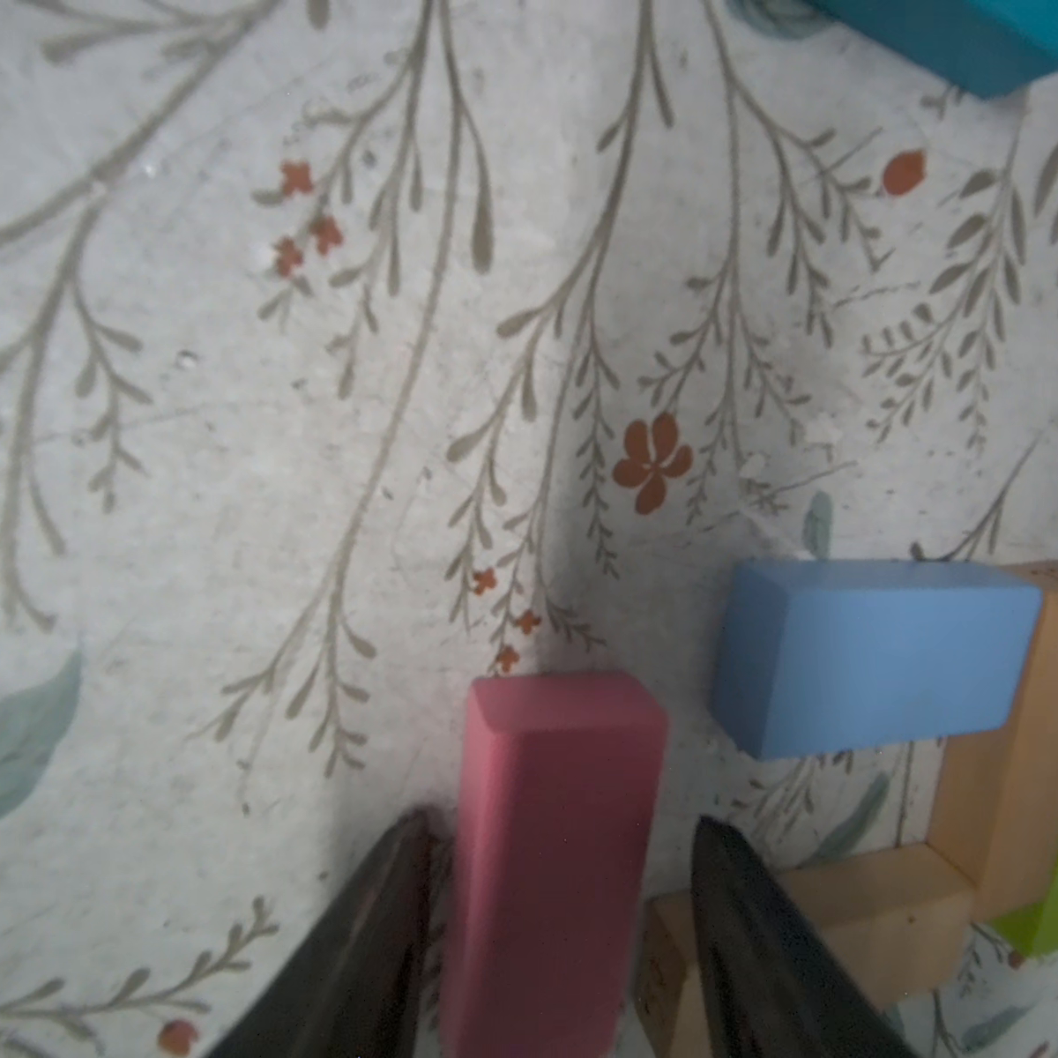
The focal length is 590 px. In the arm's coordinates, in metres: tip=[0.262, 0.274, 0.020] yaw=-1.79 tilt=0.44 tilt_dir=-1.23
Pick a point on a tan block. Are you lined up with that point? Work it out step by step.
Tan block: pixel (1009, 769)
Spot straight below the gripper: (573, 857)
Error right in the image ≈ 0.098 m
Error up in the image ≈ -0.006 m (measured in the arm's xy plane; from this camera angle, the point appears above the landing spot)
Image right, in the arm's axes = (cos(yaw), sin(yaw)) = (cos(-1.79), sin(-1.79)) = (-0.217, -0.976)
Image up, in the arm's axes = (-sin(yaw), cos(yaw)) = (0.976, -0.217)
Move = error right * image right + error up * image up = 0.098 * (-0.217, -0.976) + (-0.006) * (0.976, -0.217) = (-0.027, -0.094) m
Target = tip + move = (0.262, 0.274) + (-0.027, -0.094) = (0.235, 0.180) m
Distance to move = sqrt((-0.027)^2 + (-0.094)^2) = 0.098 m
Lined up (within 0.02 m)? 0.098 >= 0.02, so no
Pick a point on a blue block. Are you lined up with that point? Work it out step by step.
Blue block: pixel (862, 651)
Spot straight below the gripper: (573, 857)
Error right in the image ≈ 0.051 m
Error up in the image ≈ 0.028 m
Image right, in the arm's axes = (cos(yaw), sin(yaw)) = (cos(-1.79), sin(-1.79)) = (-0.217, -0.976)
Image up, in the arm's axes = (-sin(yaw), cos(yaw)) = (0.976, -0.217)
Move = error right * image right + error up * image up = 0.051 * (-0.217, -0.976) + 0.028 * (0.976, -0.217) = (0.016, -0.056) m
Target = tip + move = (0.262, 0.274) + (0.016, -0.056) = (0.278, 0.218) m
Distance to move = sqrt(0.016^2 + (-0.056)^2) = 0.058 m
Lined up (within 0.02 m)? 0.058 >= 0.02, so no
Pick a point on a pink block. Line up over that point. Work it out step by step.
Pink block: pixel (562, 762)
Spot straight below the gripper: (573, 857)
Error right in the image ≈ -0.004 m
Error up in the image ≈ 0.021 m
Image right, in the arm's axes = (cos(yaw), sin(yaw)) = (cos(-1.79), sin(-1.79)) = (-0.217, -0.976)
Image up, in the arm's axes = (-sin(yaw), cos(yaw)) = (0.976, -0.217)
Move = error right * image right + error up * image up = -0.004 * (-0.217, -0.976) + 0.021 * (0.976, -0.217) = (0.021, -0.001) m
Target = tip + move = (0.262, 0.274) + (0.021, -0.001) = (0.283, 0.273) m
Distance to move = sqrt(0.021^2 + (-0.001)^2) = 0.021 m
Lined up before moving (within 0.02 m)? 0.021 >= 0.02, so no
